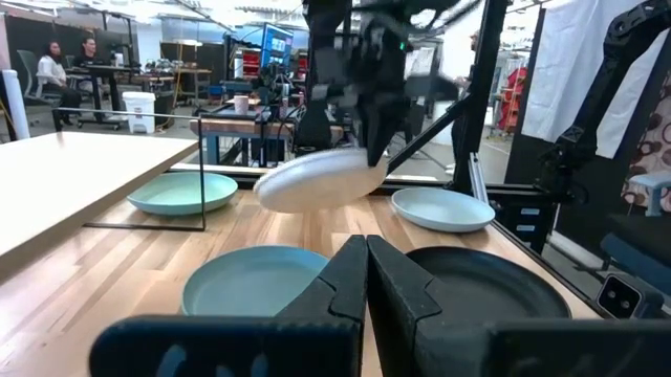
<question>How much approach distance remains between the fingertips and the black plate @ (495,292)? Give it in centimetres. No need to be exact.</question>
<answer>26 cm</answer>
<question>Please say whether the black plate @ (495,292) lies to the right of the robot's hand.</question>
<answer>Yes</answer>
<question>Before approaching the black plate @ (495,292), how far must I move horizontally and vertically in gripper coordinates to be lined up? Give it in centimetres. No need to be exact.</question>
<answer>Right 19 cm; down 21 cm</answer>
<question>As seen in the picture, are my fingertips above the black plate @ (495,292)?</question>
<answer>Yes</answer>
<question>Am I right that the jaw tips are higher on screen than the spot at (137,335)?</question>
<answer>Yes</answer>
